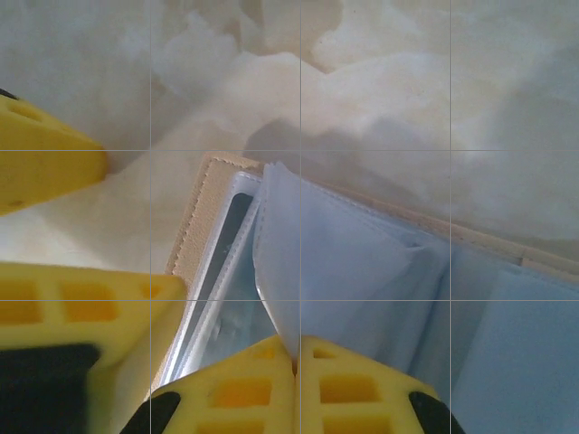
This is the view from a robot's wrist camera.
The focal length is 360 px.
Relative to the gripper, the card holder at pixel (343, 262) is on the right.
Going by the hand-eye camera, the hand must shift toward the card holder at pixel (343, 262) up.
